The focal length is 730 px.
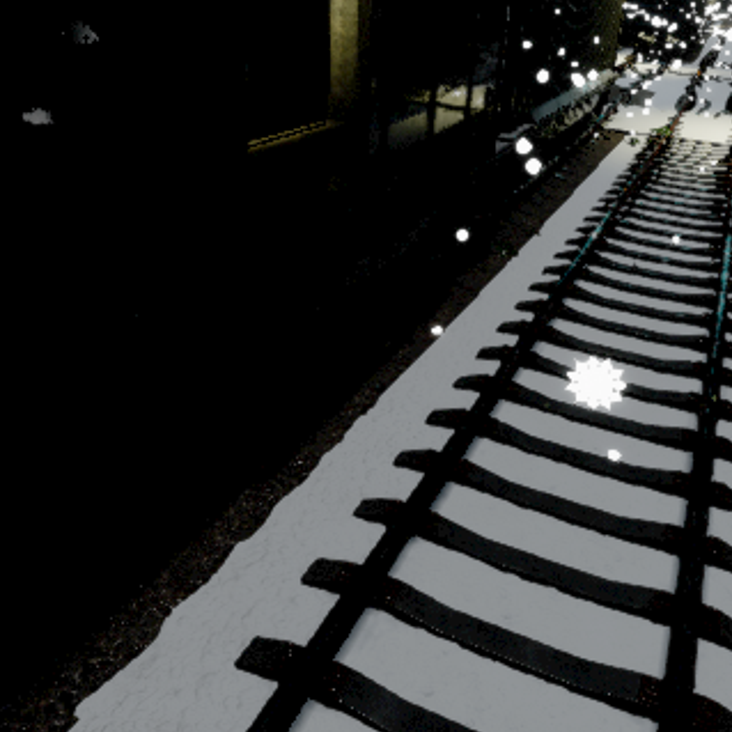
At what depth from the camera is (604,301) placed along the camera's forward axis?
9.93 metres

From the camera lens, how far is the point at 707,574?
18.4ft

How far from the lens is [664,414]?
758 centimetres

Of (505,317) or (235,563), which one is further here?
(505,317)

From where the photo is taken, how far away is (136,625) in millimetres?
5349

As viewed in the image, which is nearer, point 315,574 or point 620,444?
point 315,574

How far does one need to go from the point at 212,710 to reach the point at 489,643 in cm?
175

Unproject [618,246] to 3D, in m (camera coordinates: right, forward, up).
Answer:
(4.26, 11.87, 2.03)

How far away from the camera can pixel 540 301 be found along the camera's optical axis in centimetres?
960

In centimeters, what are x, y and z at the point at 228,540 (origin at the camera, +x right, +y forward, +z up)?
(-104, 606, -131)

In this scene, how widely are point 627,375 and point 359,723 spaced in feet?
17.0

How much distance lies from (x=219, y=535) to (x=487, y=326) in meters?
4.62

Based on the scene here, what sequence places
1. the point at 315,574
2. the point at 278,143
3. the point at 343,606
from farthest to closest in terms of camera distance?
the point at 278,143
the point at 315,574
the point at 343,606

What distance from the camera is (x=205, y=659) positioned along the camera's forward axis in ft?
16.6

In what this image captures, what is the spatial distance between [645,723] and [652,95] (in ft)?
104

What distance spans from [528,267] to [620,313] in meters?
1.97

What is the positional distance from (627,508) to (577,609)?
51.0 inches

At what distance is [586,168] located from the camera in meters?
17.3

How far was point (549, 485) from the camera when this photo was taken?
653 centimetres

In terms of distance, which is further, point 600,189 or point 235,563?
point 600,189

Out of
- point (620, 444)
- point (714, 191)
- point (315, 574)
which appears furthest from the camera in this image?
point (714, 191)

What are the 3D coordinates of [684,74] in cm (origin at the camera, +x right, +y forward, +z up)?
(1770, 3757, 1615)

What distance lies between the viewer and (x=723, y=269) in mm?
10529
